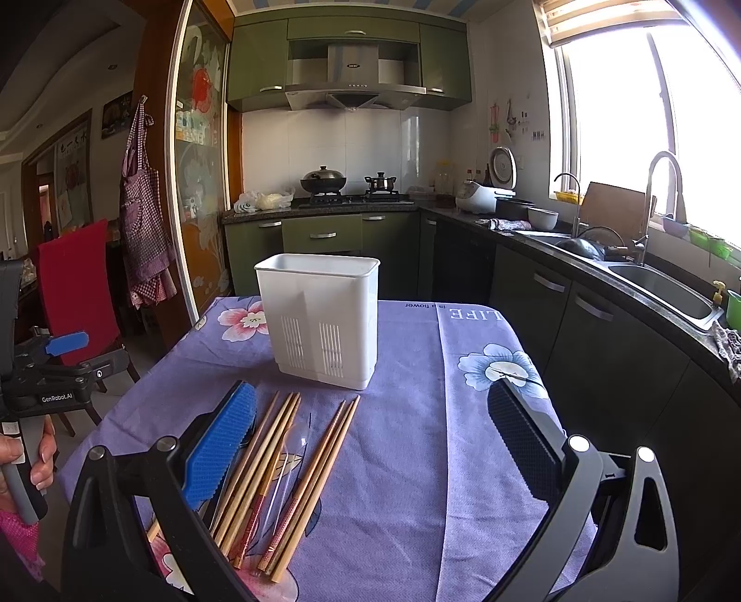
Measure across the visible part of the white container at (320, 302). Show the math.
True size ≈ 16.2 cm
Edges: (313, 379), (317, 254)
Apparent size = √((317 - 313)² + (379 - 254)²) = 125 px
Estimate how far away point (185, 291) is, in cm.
114.3
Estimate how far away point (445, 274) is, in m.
1.47
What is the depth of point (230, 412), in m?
0.09
